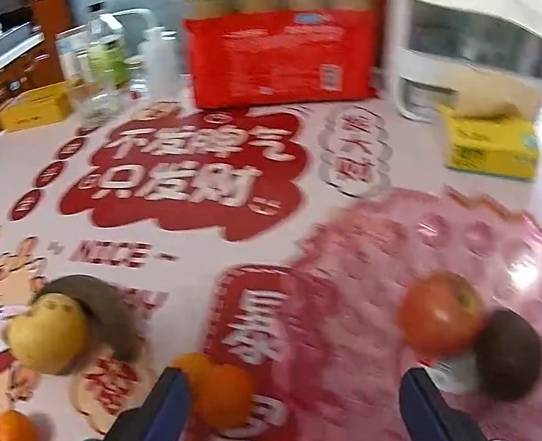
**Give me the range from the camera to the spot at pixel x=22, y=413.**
Roughly 23 cm.

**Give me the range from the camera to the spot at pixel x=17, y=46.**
Roughly 138 cm.

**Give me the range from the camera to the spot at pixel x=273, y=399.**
Roughly 26 cm.

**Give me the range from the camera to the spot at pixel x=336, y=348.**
Roughly 25 cm.

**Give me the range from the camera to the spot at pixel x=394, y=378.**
Roughly 26 cm.

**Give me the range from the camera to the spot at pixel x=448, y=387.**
Roughly 24 cm.

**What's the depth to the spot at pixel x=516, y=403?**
Somewhere near 22 cm.

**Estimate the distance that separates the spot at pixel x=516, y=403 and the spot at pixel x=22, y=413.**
About 40 cm apart.

